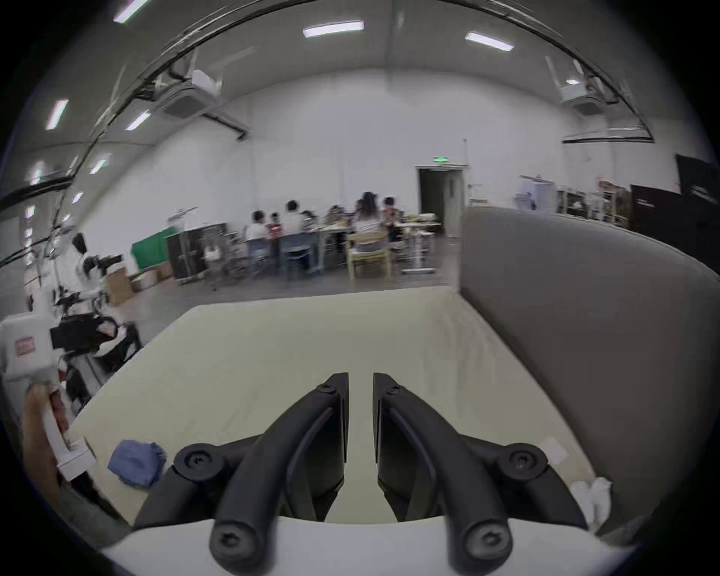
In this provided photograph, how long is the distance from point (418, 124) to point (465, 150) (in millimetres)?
1599

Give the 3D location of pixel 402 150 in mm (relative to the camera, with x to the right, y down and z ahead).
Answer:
(1183, -3847, 5088)

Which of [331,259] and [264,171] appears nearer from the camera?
[331,259]

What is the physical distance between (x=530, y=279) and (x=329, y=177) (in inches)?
232.28

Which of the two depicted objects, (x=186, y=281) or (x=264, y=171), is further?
(x=264, y=171)

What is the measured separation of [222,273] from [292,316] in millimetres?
3427

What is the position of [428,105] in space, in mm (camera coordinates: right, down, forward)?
(1997, -5320, 4493)

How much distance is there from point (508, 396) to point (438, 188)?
7.027 metres

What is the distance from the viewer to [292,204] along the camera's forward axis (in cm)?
307.9

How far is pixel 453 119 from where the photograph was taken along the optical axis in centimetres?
461.5

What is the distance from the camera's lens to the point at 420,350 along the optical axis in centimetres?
77.5

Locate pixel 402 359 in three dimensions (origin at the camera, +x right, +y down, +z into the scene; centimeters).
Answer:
(15.7, 25.9, 73.8)

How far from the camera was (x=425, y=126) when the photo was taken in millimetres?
4781

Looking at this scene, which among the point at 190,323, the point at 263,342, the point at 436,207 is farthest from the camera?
the point at 436,207

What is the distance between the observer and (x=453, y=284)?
8.931 ft

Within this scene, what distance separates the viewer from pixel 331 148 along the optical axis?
508.8 centimetres

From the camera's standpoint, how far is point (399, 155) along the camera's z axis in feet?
16.870

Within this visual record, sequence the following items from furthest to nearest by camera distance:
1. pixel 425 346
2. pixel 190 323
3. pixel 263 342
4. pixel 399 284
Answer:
pixel 399 284
pixel 190 323
pixel 263 342
pixel 425 346

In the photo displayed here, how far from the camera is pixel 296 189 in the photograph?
18.109ft

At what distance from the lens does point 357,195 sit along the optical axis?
220.02 inches

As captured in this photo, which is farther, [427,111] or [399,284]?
[427,111]

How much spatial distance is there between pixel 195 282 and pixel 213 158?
417.4 centimetres

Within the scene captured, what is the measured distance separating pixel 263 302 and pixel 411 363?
1.103 metres
